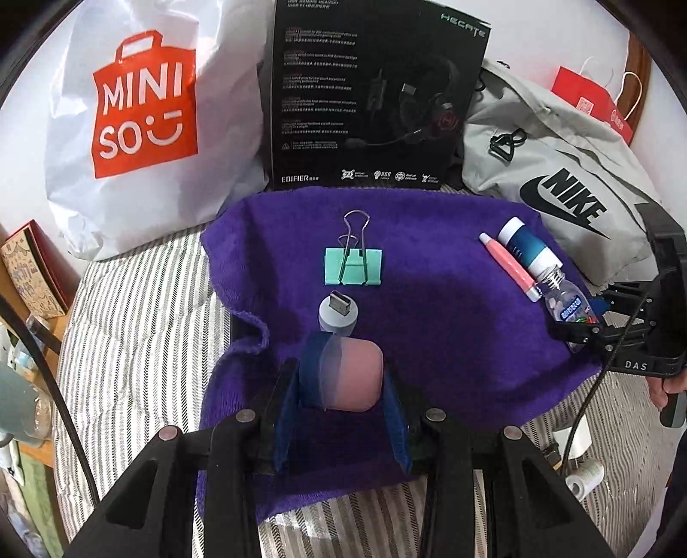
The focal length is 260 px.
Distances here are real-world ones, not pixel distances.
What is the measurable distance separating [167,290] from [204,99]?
0.149 metres

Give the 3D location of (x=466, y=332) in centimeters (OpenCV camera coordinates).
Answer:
(9.6, 2.6, 18.2)

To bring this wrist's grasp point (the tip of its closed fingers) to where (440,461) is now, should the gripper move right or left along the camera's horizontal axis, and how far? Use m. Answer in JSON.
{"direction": "right", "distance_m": 0.026}

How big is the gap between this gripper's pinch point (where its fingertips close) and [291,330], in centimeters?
5.1

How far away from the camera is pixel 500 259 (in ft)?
0.741

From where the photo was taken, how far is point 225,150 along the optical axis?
0.174 metres

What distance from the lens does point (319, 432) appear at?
0.135 meters

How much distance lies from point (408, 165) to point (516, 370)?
9.38 inches

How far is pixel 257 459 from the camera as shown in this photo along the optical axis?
0.061 m

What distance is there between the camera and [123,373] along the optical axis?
140mm

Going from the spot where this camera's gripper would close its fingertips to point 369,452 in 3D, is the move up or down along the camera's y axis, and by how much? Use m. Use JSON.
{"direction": "down", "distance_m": 0.053}

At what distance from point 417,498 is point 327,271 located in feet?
0.539

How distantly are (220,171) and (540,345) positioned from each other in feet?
1.028

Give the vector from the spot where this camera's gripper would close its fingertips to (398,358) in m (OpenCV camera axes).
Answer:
(0.038, 0.004, 0.035)

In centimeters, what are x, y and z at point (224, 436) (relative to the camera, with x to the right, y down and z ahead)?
(-3.3, 4.0, 6.3)

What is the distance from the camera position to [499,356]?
0.563ft

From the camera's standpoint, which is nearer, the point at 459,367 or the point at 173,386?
the point at 173,386

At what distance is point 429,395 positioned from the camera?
0.152 m

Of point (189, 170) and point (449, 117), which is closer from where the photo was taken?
point (189, 170)

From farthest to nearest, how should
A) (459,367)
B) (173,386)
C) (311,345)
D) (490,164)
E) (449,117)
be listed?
(490,164)
(449,117)
(459,367)
(173,386)
(311,345)

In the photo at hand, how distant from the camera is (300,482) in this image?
11.8 centimetres

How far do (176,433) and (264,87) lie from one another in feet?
0.820

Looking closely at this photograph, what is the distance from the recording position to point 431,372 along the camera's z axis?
0.529 feet

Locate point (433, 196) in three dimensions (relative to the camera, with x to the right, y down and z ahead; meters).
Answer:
(0.090, -0.097, 0.230)

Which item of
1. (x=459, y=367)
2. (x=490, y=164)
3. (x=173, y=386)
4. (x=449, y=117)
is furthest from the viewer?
(x=490, y=164)

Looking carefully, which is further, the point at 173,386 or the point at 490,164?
the point at 490,164

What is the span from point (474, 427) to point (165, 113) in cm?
28.3
